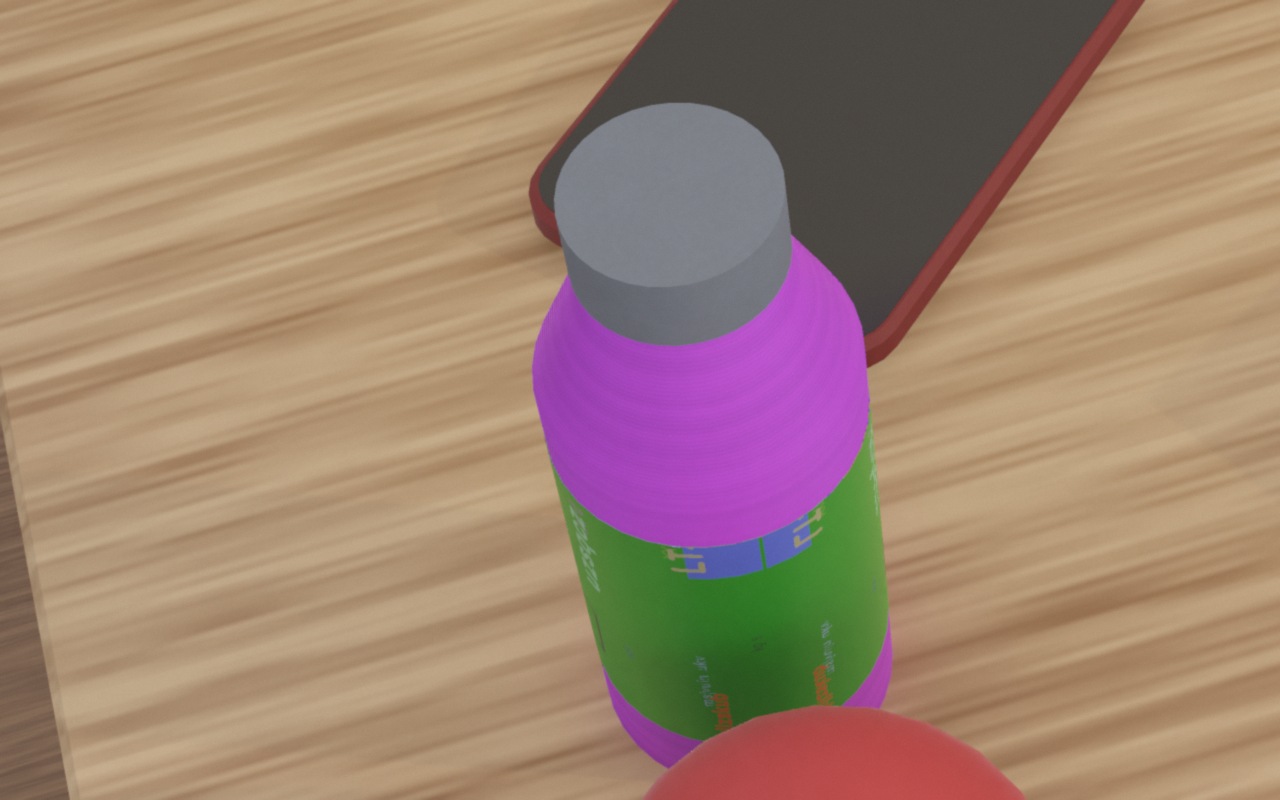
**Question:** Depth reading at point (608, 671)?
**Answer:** 48.2 centimetres.

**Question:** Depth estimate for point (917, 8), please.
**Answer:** 56.4 centimetres.

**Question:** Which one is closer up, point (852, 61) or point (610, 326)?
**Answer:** Point (610, 326).

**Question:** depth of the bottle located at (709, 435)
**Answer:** 41.3 centimetres.

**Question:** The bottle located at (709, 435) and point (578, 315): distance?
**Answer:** 2.4 centimetres.

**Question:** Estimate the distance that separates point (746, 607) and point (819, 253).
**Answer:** 10.9 centimetres.

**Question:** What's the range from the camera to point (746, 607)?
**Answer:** 44.2 centimetres.

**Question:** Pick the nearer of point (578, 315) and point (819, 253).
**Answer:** Point (578, 315).

